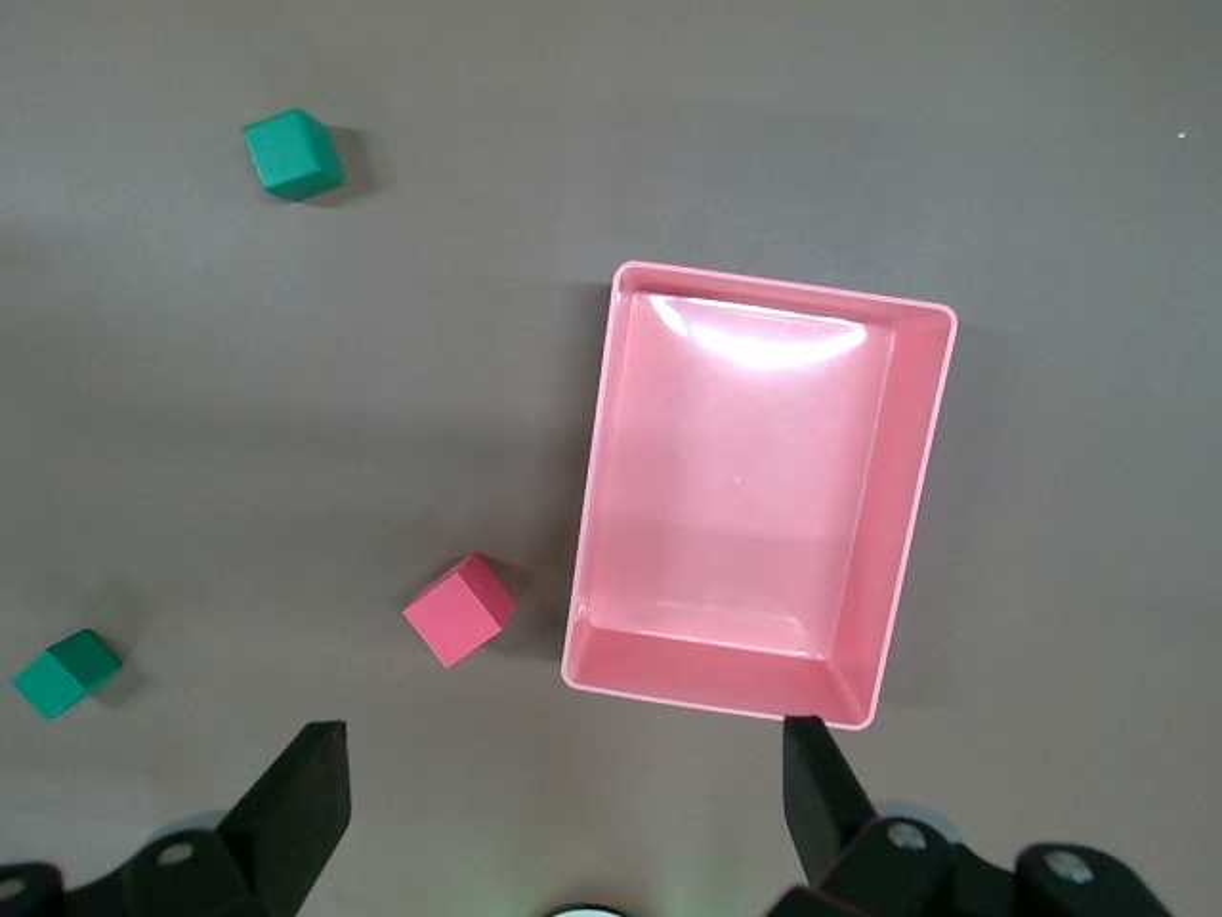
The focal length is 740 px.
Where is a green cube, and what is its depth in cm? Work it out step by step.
Location: (291, 144)
Edge pixels: (256, 170), (331, 141)
Size in pixels = √((331 − 256)² + (170 − 141)²) = 80 px
Real size ≈ 6.2 cm
Depth = focal length × real size ÷ size in pixels = 740 × 6.2 ÷ 80 = 57.4 cm
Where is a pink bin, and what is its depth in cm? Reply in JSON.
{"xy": [766, 419], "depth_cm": 61.7}
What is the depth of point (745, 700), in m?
0.576
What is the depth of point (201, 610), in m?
0.680
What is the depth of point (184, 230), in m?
0.622
